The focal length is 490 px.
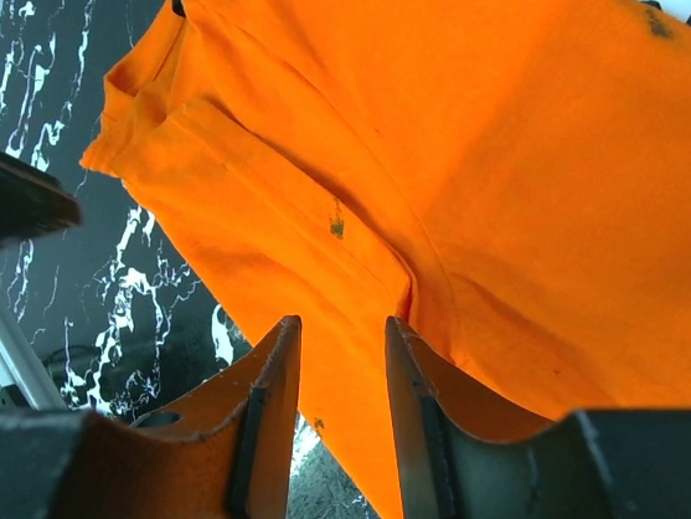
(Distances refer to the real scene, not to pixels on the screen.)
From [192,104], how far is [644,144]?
18.1cm

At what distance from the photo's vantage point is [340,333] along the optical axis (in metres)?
0.212

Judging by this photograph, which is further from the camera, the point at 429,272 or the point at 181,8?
the point at 181,8

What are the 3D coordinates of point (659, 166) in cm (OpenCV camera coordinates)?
(9.1, -2.7, 14.0)

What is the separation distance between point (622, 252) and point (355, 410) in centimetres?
12.3

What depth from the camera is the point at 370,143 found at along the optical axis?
0.614 feet

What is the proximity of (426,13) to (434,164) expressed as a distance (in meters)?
0.051

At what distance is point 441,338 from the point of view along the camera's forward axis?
17.6 centimetres

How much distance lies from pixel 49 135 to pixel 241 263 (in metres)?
0.214

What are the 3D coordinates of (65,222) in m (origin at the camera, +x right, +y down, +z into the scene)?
(-0.116, -0.015, 0.200)

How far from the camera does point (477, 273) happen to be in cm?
17.2

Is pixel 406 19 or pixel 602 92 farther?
pixel 406 19

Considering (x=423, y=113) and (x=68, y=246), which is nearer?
(x=423, y=113)

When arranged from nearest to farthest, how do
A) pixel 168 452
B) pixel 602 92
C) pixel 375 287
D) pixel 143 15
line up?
pixel 168 452
pixel 602 92
pixel 375 287
pixel 143 15

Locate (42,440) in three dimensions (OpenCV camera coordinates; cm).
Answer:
(-2.1, 1.2, 3.3)

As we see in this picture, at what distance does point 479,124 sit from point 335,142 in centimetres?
5.6

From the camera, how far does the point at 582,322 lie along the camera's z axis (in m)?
0.158

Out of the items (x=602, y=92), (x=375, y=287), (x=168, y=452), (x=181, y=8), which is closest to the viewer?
(x=168, y=452)

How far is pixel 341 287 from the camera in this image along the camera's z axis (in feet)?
0.634

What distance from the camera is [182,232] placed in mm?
261

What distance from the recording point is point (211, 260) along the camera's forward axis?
0.253m

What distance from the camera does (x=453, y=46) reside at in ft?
0.539

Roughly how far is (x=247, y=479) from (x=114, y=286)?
0.943 ft
